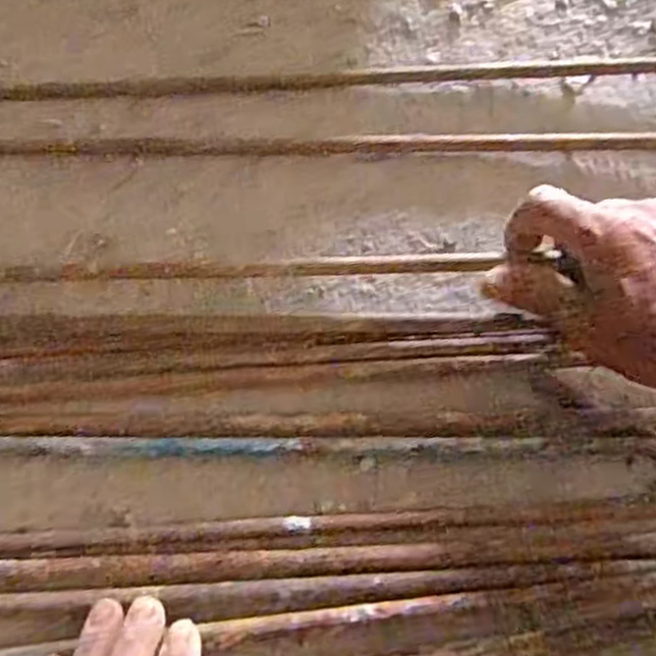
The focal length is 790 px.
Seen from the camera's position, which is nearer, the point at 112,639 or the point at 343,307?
the point at 112,639

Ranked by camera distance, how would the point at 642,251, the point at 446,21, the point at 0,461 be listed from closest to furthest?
the point at 642,251 → the point at 0,461 → the point at 446,21

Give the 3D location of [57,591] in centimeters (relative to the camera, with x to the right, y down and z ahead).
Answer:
(-13.6, 12.8, 41.5)

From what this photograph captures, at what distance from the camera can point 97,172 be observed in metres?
0.460

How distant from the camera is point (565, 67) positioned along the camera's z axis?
0.490 m

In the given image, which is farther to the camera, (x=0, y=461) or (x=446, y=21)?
(x=446, y=21)

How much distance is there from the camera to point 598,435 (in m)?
0.439

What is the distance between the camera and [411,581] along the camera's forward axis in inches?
16.31

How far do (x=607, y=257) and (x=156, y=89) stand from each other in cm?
28.3

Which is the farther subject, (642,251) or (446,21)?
(446,21)

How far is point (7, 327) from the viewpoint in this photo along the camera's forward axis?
0.438 metres

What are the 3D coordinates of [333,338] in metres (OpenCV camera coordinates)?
(0.002, 0.003, 0.434)

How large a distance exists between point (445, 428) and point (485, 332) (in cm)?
5.5

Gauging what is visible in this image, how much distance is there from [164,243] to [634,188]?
0.919ft

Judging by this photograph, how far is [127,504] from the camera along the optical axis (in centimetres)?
42.3

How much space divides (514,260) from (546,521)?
0.435 ft

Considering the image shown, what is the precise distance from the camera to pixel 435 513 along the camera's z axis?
42.2 cm

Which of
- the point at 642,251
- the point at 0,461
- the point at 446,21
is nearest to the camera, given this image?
the point at 642,251

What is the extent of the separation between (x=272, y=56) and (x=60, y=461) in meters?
0.270

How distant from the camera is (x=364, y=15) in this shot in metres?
0.493

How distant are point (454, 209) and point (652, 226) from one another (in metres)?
0.127

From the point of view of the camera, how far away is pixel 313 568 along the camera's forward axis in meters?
0.419

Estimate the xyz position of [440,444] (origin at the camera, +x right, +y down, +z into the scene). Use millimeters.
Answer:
(57, 56, 423)
